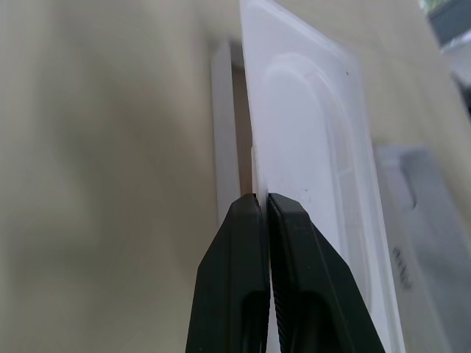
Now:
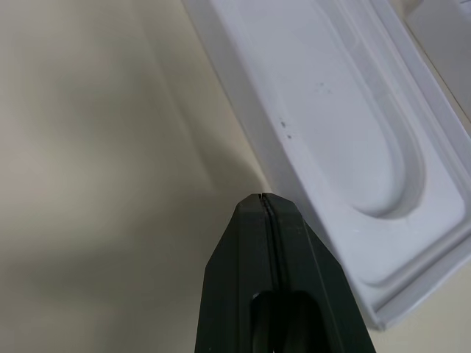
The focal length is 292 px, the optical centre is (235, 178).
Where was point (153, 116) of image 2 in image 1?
[162, 187]
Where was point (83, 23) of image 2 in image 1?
[133, 103]
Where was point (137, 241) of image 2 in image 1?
[125, 282]
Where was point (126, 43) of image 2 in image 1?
[158, 126]
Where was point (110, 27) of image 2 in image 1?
[150, 111]
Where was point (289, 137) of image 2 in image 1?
hidden
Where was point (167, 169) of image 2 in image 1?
[161, 230]
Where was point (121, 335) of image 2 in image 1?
out of view
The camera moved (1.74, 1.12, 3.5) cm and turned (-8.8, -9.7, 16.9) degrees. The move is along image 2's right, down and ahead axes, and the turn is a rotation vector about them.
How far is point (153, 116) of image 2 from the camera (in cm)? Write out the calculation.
Same point in image 1: (162, 187)
Lens distortion: small
Corrected for the turn = (162, 187) rotated by (8.8, 9.7, -16.9) degrees = (211, 156)
Parallax in x = 211 - 153 = 58 px
Pixels from centre = 211 - 235 = -24 px
Depth = (focal length × move right - pixels from centre × move ahead) / parallax = (292 × 1.74 - (-24) × 3.5) / 58 = (508.08 - (-84)) / 58 = 592.08 / 58 = 10.2 cm
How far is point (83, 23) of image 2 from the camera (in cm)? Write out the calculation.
Same point in image 1: (133, 103)
Lens distortion: small
Corrected for the turn = (133, 103) rotated by (8.8, 9.7, -16.9) degrees = (159, 85)
Parallax in x = 159 - 83 = 76 px
Pixels from centre = 159 - 235 = -76 px
Depth = (focal length × move right - pixels from centre × move ahead) / parallax = (292 × 1.74 - (-76) × 3.5) / 76 = (508.08 - (-266)) / 76 = 774.08 / 76 = 10.2 cm
